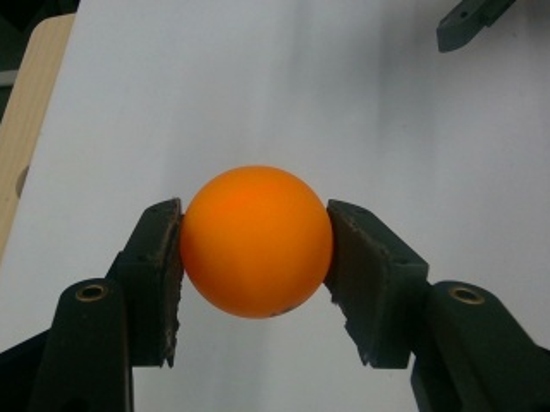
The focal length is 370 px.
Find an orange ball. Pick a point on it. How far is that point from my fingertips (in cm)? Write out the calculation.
Where the fingertips would meet: pixel (253, 230), depth ≈ 11.4 cm
Orange ball: pixel (255, 224), depth ≈ 7.5 cm
Ahead = object depth − fingertip depth = 7.5 − 11.4 = -3.9 cm
Right of the fingertips ≈ -0.3 cm
Down from the fingertips ≈ -0.4 cm
Straight-line distance = √(ahead² + right² + down²) = √((-3.9)² + (-0.3)² + (-0.4)²) = 3.9 cm
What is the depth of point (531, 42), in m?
0.290
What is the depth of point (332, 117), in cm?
32.3
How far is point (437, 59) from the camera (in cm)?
30.9
